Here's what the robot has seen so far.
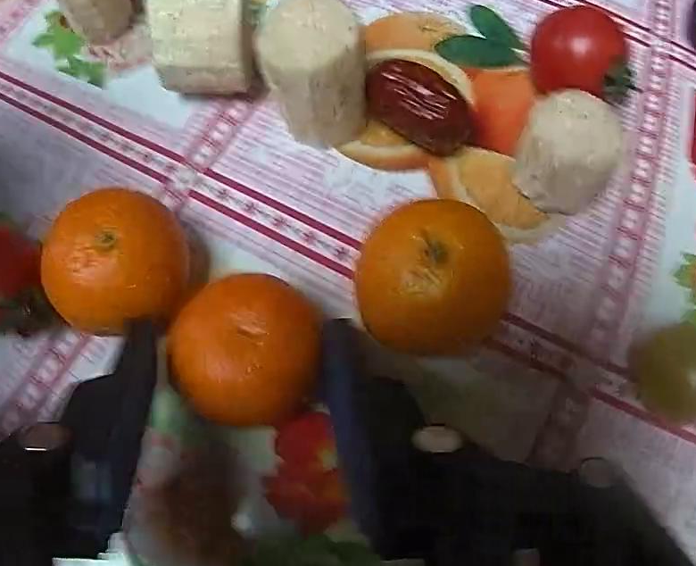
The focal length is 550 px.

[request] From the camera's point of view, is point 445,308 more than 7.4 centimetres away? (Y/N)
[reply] Y
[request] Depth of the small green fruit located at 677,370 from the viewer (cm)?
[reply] 11.2
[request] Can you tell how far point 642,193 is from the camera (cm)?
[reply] 14.5
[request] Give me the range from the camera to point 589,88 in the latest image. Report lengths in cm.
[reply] 13.6
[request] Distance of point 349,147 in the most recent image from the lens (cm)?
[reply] 15.2
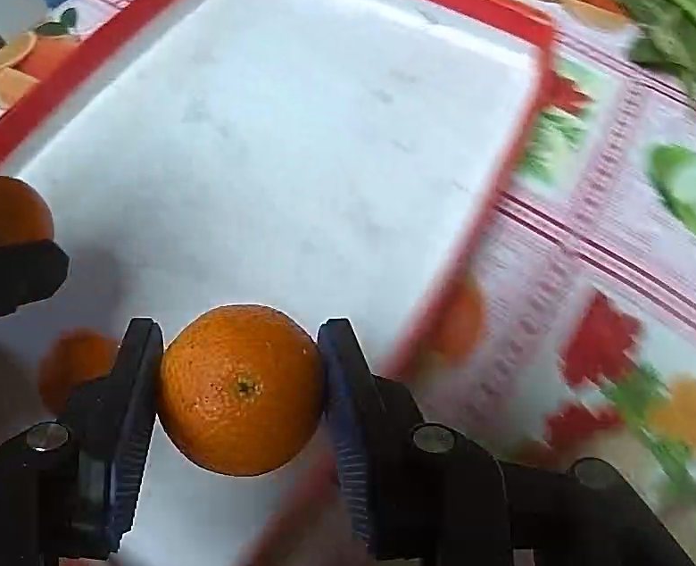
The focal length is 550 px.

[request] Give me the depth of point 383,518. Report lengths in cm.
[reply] 7.2
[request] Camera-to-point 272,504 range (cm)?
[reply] 16.8
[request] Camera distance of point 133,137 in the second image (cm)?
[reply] 23.6
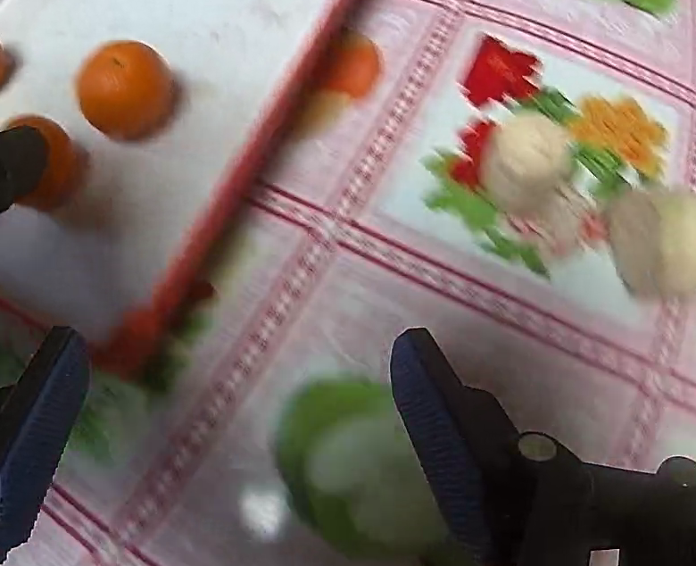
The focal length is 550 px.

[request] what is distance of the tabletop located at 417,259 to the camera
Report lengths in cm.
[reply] 17.4
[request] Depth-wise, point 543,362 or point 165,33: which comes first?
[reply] point 543,362
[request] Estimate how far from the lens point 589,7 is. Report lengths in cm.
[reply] 21.5
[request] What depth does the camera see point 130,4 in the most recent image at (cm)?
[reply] 22.0
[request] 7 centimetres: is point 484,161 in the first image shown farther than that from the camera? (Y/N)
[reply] Y
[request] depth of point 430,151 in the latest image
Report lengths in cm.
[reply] 18.8
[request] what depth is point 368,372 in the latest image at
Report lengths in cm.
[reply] 16.1
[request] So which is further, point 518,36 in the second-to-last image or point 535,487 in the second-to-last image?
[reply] point 518,36 in the second-to-last image
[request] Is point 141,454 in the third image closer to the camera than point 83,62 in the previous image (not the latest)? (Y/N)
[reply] Y
